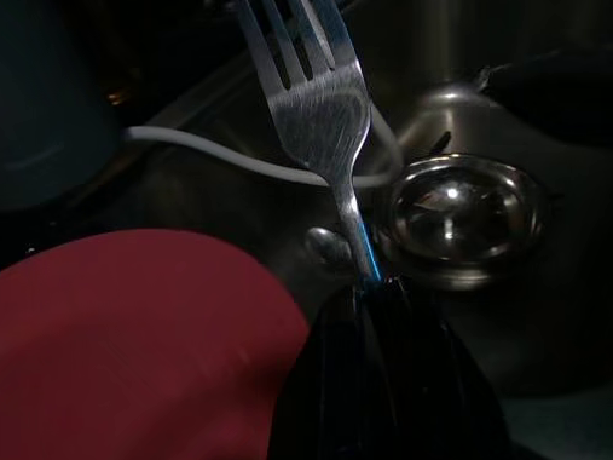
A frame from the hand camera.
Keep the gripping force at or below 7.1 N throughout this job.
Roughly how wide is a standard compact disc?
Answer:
About 12 cm
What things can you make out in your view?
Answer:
A fork, a red round plate, a shiny round metal cup, a pale cord or tube, a small shiny metal piece and a dark teal object.
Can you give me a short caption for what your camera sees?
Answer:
A dark gripper holds up a metal fork in a dimly lit scene with a red plate.
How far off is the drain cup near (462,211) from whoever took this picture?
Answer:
482 millimeters
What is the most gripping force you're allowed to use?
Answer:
7.1 N
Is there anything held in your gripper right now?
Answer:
Yes, there is.
